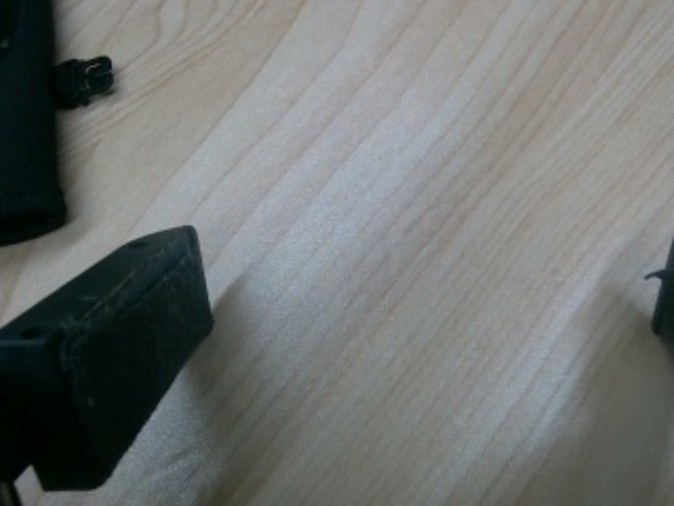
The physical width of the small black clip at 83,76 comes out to 1.4cm.
